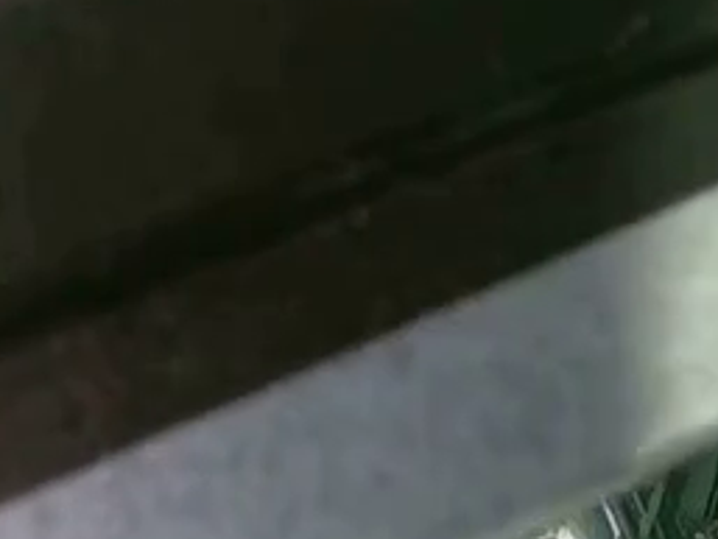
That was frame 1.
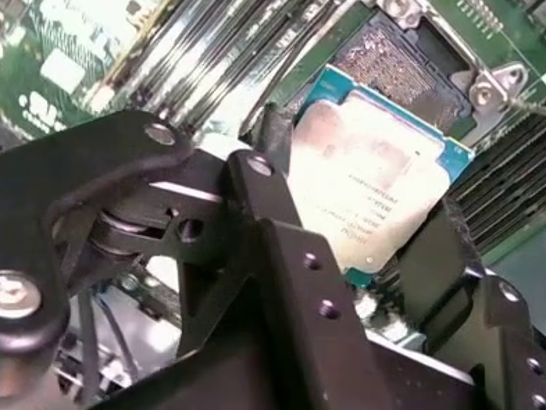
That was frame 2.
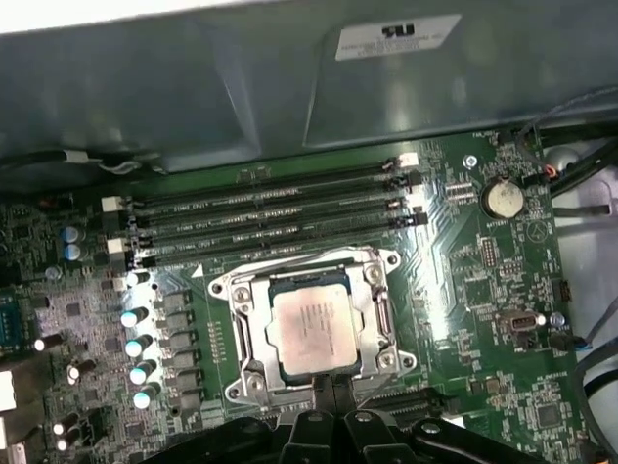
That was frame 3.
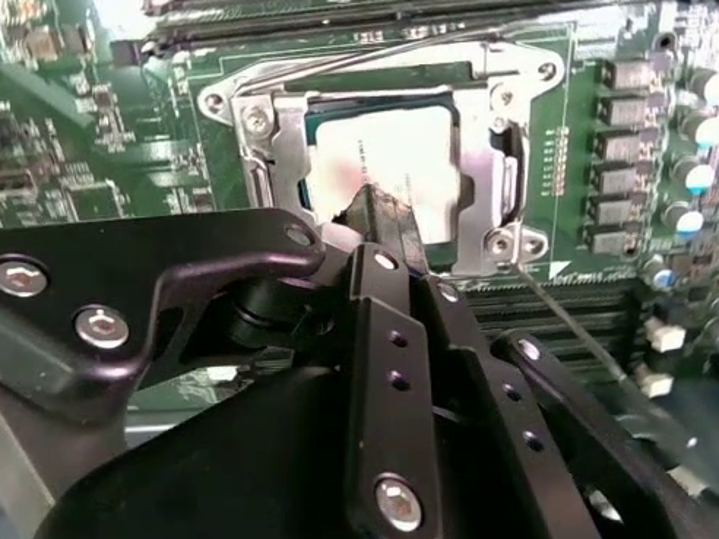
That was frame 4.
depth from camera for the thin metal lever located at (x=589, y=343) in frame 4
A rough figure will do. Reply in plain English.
Estimated at 162 mm.
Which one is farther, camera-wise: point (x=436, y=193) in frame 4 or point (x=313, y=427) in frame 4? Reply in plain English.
That would be point (x=436, y=193) in frame 4.
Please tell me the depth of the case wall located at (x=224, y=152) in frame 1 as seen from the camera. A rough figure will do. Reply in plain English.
28 mm from the camera.
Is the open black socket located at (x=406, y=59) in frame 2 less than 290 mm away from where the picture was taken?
yes
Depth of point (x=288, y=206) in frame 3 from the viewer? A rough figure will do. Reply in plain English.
207 mm.
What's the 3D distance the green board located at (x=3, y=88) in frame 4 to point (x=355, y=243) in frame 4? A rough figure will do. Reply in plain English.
I'd say 116 mm.
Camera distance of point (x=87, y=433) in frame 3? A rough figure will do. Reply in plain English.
It's roughly 191 mm from the lens.
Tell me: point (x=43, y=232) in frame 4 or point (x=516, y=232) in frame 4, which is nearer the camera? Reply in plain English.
I'd say point (x=43, y=232) in frame 4.
